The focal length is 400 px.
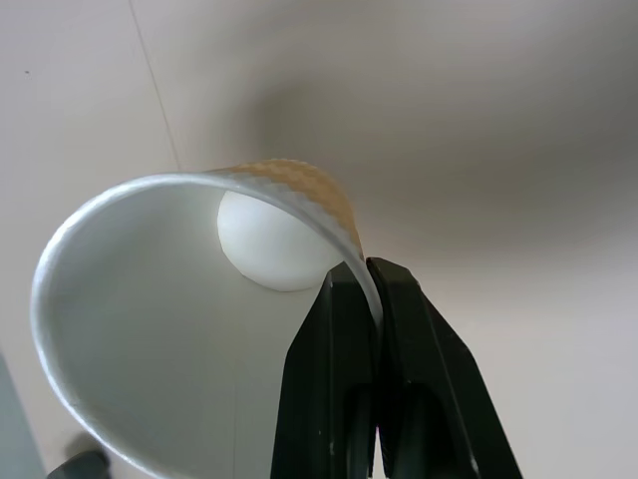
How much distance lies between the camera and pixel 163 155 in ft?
0.934

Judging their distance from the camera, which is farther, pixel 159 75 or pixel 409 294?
pixel 159 75

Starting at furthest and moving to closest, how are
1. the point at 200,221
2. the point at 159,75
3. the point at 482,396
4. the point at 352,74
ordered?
the point at 159,75 → the point at 352,74 → the point at 200,221 → the point at 482,396

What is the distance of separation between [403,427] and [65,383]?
6.0 centimetres

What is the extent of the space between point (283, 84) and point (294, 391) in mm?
194

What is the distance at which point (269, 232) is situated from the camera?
0.471 ft

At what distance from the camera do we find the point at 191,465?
0.077m

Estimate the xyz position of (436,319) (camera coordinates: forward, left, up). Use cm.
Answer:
(6.7, -2.0, -1.3)

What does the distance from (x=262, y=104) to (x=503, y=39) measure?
129 millimetres

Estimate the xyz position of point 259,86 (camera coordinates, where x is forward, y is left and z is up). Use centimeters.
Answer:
(22.6, 3.4, 8.9)

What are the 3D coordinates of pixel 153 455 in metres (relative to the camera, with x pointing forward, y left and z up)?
(0.075, 0.032, -0.042)

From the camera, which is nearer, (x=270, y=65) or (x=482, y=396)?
(x=482, y=396)

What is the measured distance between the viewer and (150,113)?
10.93 inches

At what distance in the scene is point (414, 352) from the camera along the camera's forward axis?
62mm

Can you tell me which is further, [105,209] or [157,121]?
[157,121]

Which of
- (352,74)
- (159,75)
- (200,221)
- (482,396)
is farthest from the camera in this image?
(159,75)

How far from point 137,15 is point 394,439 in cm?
29.2

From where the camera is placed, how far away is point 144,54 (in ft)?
0.858

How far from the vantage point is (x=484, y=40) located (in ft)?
0.554

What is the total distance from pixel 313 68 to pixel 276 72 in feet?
0.076

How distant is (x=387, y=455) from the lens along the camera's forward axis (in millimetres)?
66

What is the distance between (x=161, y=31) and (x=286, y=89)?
0.327 ft

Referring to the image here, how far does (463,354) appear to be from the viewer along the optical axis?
63 millimetres
